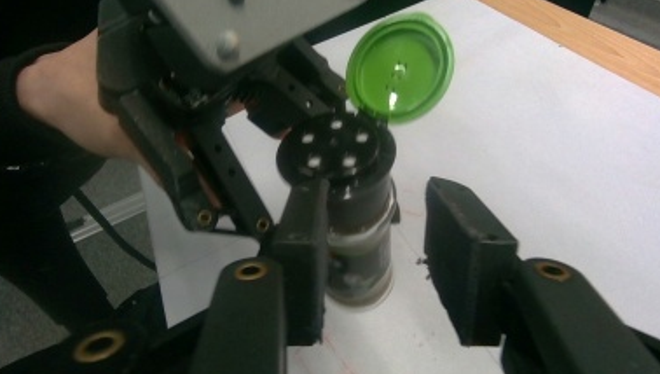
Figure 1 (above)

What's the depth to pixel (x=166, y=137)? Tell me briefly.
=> About 13.1 cm.
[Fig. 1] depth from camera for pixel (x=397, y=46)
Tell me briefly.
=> Maybe 14.3 cm.
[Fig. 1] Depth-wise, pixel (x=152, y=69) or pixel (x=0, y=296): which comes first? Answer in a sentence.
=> The closer one is pixel (x=152, y=69).
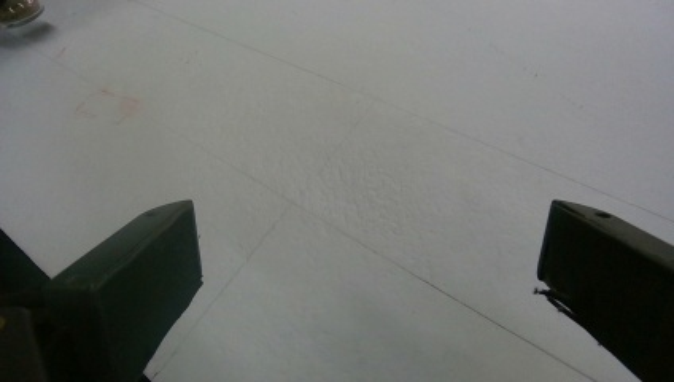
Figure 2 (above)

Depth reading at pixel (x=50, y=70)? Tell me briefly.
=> Estimated at 28.2 cm.
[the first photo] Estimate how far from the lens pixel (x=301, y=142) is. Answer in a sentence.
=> Pixel (x=301, y=142) sits about 13.2 cm away.
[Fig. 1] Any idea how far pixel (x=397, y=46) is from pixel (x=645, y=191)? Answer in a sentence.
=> The distance is about 28.9 cm.
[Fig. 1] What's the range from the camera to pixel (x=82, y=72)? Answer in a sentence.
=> That's 18.0 cm.
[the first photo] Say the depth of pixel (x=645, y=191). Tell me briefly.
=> Approximately 30.1 cm.
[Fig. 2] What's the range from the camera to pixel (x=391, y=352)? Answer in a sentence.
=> I'd say 15.5 cm.
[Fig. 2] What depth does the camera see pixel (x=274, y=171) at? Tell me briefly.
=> Close to 21.2 cm.
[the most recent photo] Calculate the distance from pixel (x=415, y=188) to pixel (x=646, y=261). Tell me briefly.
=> About 13.3 cm apart.
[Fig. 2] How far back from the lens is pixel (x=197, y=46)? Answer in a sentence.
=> It's about 28.0 cm away.
